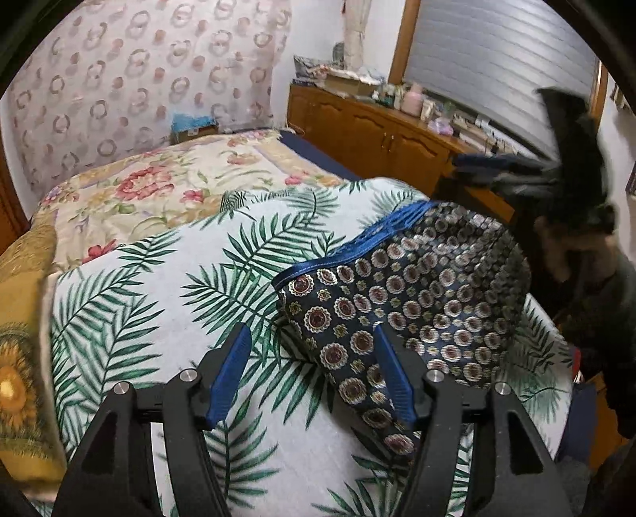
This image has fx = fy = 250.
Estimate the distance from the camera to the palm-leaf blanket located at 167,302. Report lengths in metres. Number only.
0.169
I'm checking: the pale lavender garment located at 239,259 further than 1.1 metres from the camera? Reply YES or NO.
Not in frame.
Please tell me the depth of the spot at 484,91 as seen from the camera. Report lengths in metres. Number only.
0.964
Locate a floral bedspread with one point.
158,191
